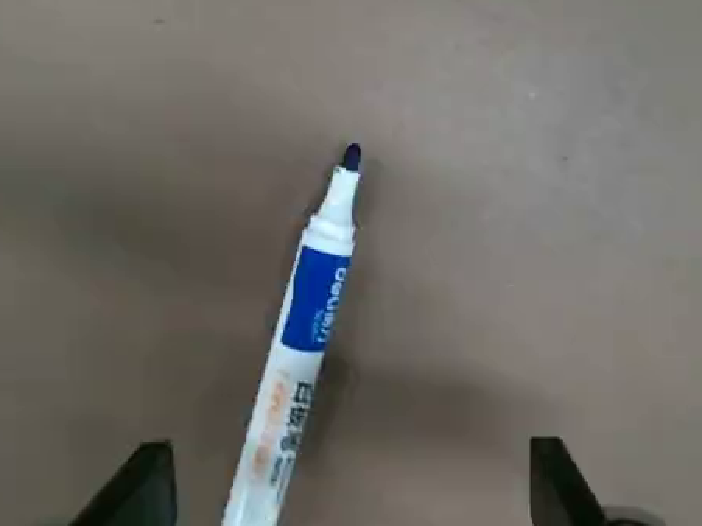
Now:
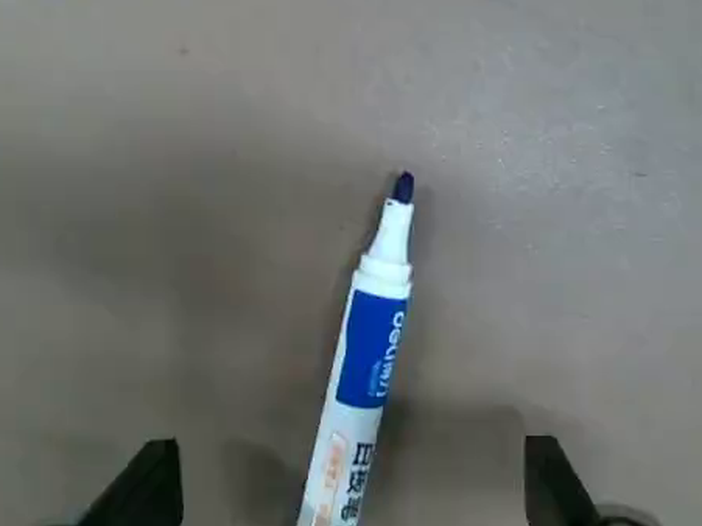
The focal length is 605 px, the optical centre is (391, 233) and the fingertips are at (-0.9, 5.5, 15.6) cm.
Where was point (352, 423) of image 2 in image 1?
[294, 364]
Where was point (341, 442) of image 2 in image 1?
[284, 381]
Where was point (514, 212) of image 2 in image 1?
[452, 189]
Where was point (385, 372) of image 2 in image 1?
[326, 321]
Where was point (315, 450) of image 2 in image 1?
[260, 389]
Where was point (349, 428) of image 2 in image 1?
[291, 369]
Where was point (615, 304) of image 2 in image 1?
[539, 277]
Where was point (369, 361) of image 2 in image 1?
[312, 310]
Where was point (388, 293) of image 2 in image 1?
[333, 250]
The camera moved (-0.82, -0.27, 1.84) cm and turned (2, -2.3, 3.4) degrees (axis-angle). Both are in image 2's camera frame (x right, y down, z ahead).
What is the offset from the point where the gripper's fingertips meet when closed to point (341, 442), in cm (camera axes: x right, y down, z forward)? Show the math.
In image 1: (284, 381)
Lens distortion: small
With the camera's turn undone = (284, 381) rotated by (-2, 2.3, -3.4) degrees = (318, 408)
Shift in y = 408 - 442 = -34 px
Pixels from centre = 408 - 233 = 175 px
Depth = (focal length * move down - pixels from centre * move ahead) / shift = (605 * (-0.27) - 175 * 1.84) / (-34) = (-163.35 - 322) / (-34) = -485.35 / (-34) = 14.3 cm
Right of the camera = (x - centre x) * depth / focal length = (341 - 391) * 14.3 / 605 = -1.2 cm
Down from the camera = (y - centre y) * depth / focal length = (442 - 233) * 14.3 / 605 = 4.9 cm
Offset = (right, down, depth) - fingertips = (-1.2, 4.9, 14.3) - (-0.9, 5.5, 15.6) = (-0.3, -0.6, -1.3) cm
Would closing now pinch that exact spot? yes
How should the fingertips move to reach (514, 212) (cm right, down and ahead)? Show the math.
In image 1: (452, 189)
Lens distortion: small
With the camera's turn undone = (452, 189) rotated by (-2, 2.3, -3.4) degrees = (474, 206)
Shift in x = 474 - 514 = -40 px
Pixels from centre = 474 - 391 = 83 px
Depth = (focal length * move right - pixels from centre * move ahead) / shift = (605 * (-0.82) - 83 * 1.84) / (-40) = (-496.1 - 152.72) / (-40) = -648.82 / (-40) = 16.2 cm
Right of the camera = (x - centre x) * depth / focal length = (514 - 391) * 16.2 / 605 = 3.3 cm
Down from the camera = (y - centre y) * depth / focal length = (212 - 233) * 16.2 / 605 = -0.6 cm
Offset = (right, down, depth) - fingertips = (3.3, -0.6, 16.2) - (-0.9, 5.5, 15.6) = (4.2, -6.1, 0.6) cm
Would closing now pinch that exact spot? no
